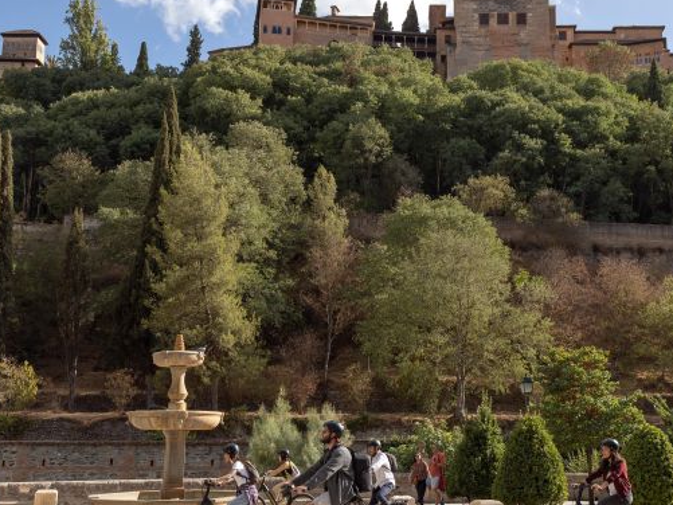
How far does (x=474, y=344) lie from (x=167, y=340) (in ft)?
42.5

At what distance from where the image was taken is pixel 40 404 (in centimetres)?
4079

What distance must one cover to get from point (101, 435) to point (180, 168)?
1196cm

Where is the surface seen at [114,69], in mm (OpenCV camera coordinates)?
(-19261, -16113, 79068)

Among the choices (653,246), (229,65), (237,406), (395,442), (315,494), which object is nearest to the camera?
(315,494)

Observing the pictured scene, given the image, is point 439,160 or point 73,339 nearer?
point 73,339

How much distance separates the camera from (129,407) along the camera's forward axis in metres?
39.9

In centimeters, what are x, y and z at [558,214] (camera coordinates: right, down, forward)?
(1325, -229, 5097)

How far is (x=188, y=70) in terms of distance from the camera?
220 ft

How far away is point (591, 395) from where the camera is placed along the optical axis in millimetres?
26476

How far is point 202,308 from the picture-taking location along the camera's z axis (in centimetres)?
3707

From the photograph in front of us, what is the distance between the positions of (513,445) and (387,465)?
4.02 metres

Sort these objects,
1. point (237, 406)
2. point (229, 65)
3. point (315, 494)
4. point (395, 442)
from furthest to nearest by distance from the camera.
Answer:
point (229, 65) > point (237, 406) > point (395, 442) > point (315, 494)

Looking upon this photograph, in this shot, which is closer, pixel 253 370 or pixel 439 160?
pixel 253 370

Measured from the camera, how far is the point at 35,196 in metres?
61.9

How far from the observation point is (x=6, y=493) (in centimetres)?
2039

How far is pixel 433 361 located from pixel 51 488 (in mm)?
20189

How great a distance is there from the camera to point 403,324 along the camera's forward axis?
37.1 meters

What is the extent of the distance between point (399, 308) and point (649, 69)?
50.4m

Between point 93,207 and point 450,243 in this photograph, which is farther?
point 93,207

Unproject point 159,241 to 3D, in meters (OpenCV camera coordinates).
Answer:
(-7.76, -0.51, 39.70)

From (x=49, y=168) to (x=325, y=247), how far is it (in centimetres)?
2482

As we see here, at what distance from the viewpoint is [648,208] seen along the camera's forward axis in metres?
57.7
